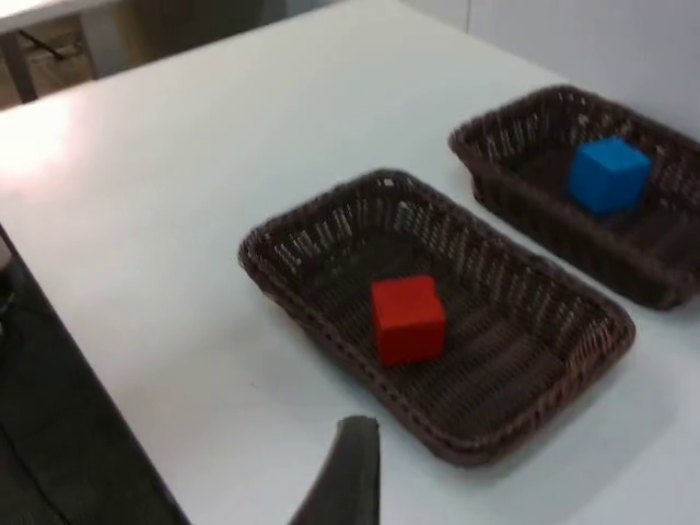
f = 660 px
So how much further back is point (660, 183) than point (546, 206), then? Measure in centimeters.

About 9.0 cm.

So how much further back is point (184, 144) than point (346, 442), then? Measure in centimeters.

About 69.1 cm.

Estimate the camera's range to point (107, 324). Measure in centimeters.

About 58.8 cm.

How long would a straight line from point (546, 206) to point (346, 306) be? Measure in centimeters.

About 19.7 cm.

What distance is there between point (597, 187) and point (346, 442)? Measure in centimeters.

About 59.7 cm.

Estimate how far point (660, 183) lies from point (184, 144) in the physical scene. Measure in centimeters.

About 52.6 cm.

